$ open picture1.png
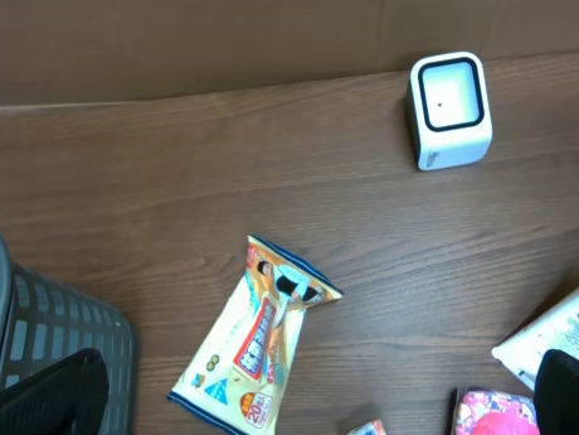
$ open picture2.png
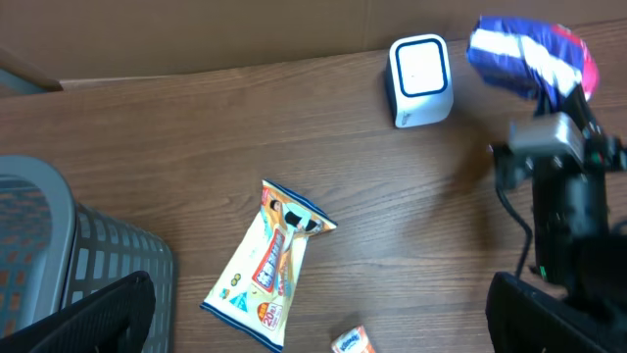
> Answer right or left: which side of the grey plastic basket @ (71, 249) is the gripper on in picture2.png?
right
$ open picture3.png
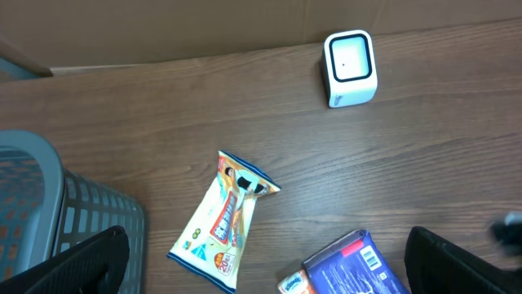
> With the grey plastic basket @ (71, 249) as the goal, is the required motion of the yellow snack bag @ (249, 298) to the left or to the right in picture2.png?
left
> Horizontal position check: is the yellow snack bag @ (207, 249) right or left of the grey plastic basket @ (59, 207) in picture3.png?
right
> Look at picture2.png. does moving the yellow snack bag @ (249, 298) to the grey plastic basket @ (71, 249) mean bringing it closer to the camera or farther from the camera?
closer
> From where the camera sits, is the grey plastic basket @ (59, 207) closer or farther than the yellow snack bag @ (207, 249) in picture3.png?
closer
